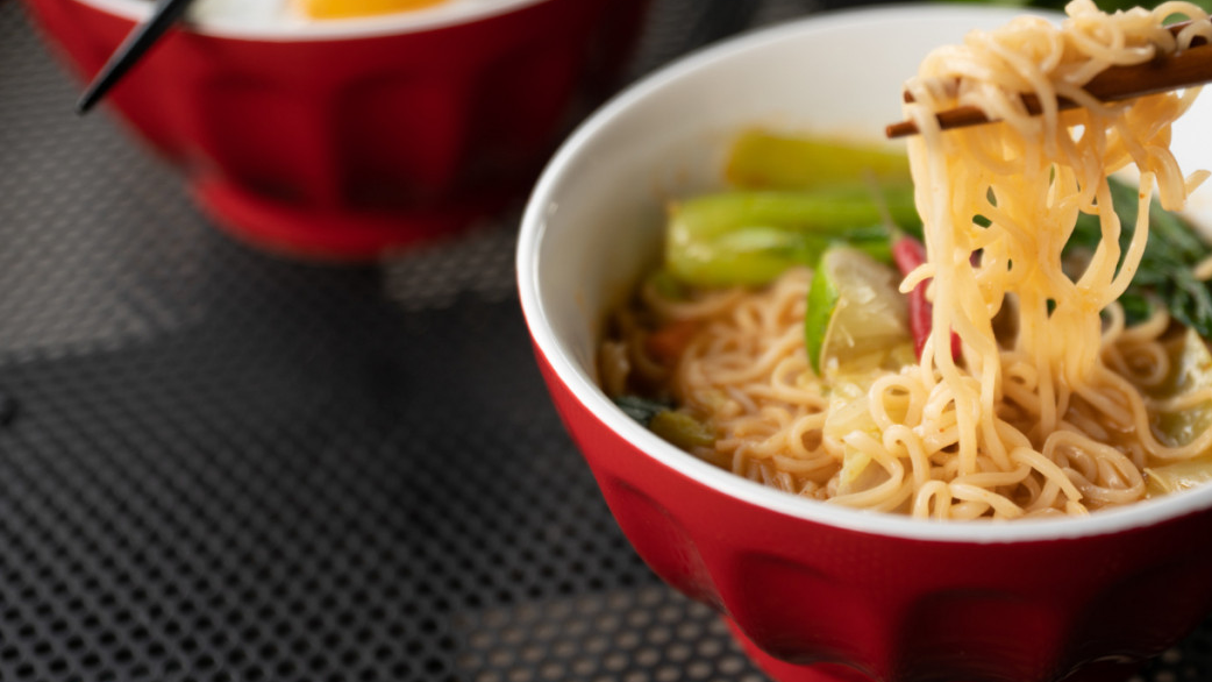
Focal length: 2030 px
From the camera's viewpoint, the closer of the red chili pepper and the bowl rim at (897, 521) is the bowl rim.
Straight-line distance, the green leafy vegetable at (775, 232) to the bowl rim at (897, 521): 105 mm.
